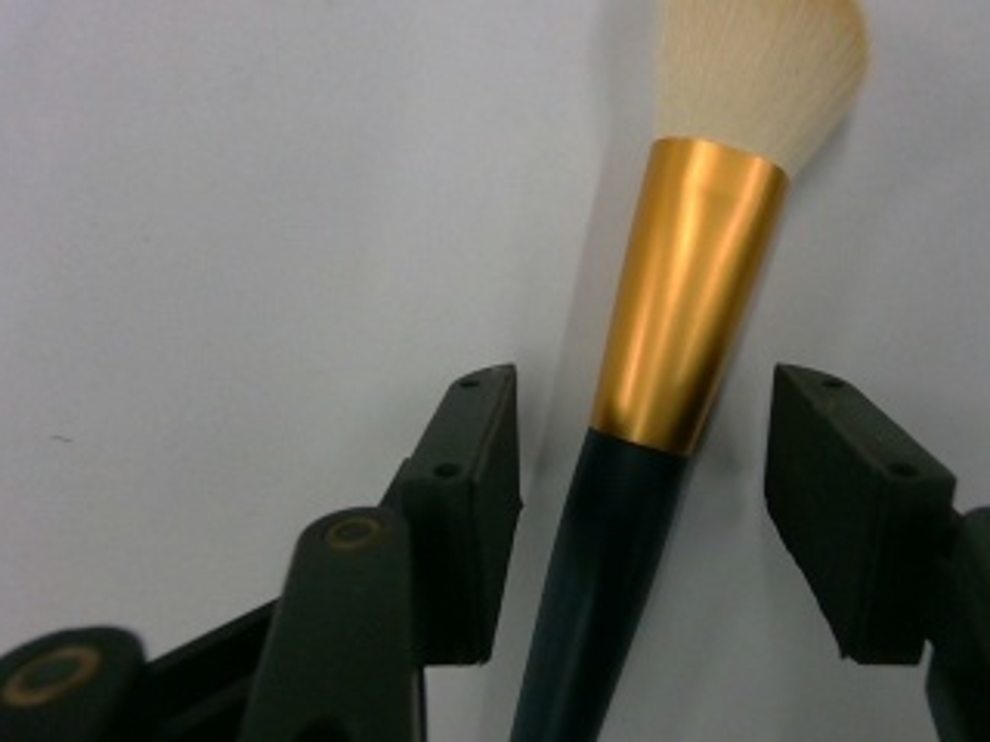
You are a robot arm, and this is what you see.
To fit around the gold ferrule, the fingers should spread 2.1 cm.
From where the picture was taken, the gold ferrule is about 10.6 cm away.
Taking its longest dimension, the gold ferrule measures about 4.9 cm.
Along the camera's viewing axis, the brush is 10.9 cm out.
The brush at pixel (762, 57) lies at a distance from the gold ferrule at pixel (713, 190) of about 2.4 cm.
